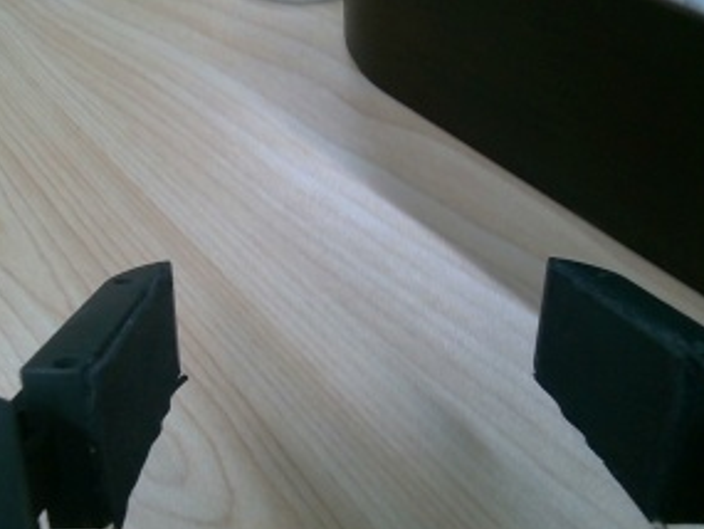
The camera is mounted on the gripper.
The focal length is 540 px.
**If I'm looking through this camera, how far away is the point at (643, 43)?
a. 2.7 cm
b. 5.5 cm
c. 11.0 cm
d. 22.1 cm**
c

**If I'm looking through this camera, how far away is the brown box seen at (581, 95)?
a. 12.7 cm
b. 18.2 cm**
a

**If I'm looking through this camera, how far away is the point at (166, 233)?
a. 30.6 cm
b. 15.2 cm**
b

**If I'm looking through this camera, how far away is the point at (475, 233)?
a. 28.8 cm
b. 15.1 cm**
b

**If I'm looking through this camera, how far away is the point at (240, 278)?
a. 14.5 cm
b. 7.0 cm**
a

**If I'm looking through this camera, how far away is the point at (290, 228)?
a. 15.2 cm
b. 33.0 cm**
a

